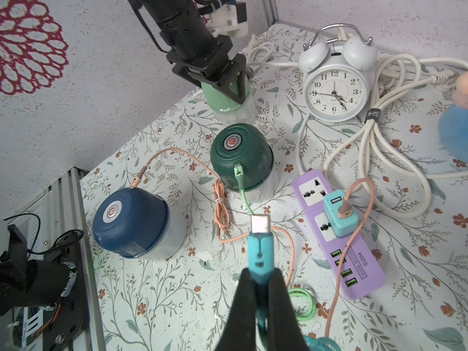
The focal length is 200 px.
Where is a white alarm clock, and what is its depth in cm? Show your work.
Pixel: (335, 63)
Endpoints: (299, 68), (374, 77)
Span in pixels = √((374 − 299)² + (77 − 68)²) = 76 px
True span ≈ 11.5 cm
Depth = focal length × true span ÷ span in pixels = 200 × 11.5 ÷ 76 = 30.3 cm
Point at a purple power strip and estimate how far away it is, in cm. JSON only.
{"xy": [364, 277], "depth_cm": 22.9}
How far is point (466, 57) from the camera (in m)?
0.373
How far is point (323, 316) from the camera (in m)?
0.247
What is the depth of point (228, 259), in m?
0.314
